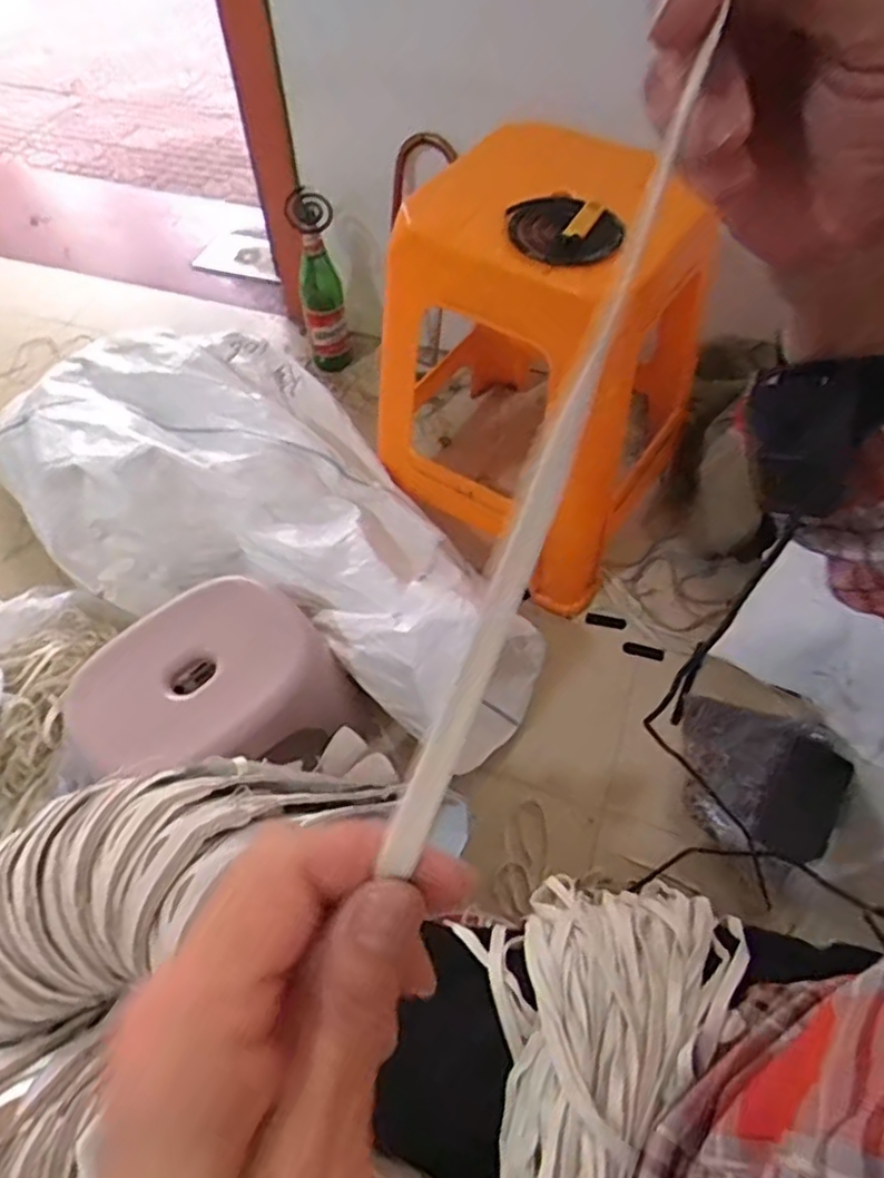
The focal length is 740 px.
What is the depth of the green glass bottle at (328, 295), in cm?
129.5
